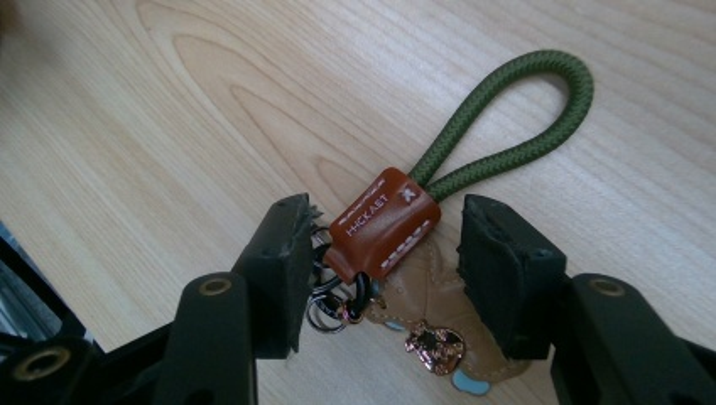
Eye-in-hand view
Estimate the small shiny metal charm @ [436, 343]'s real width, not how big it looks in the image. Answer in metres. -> 0.018m.
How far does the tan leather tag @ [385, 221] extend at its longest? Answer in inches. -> 1.5in.
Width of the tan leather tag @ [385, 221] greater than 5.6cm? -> No.
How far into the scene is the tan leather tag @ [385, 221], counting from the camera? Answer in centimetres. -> 11.9cm.
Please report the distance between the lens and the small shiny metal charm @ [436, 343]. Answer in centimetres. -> 12.0cm.
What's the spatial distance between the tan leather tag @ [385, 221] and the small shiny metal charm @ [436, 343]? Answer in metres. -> 0.043m.
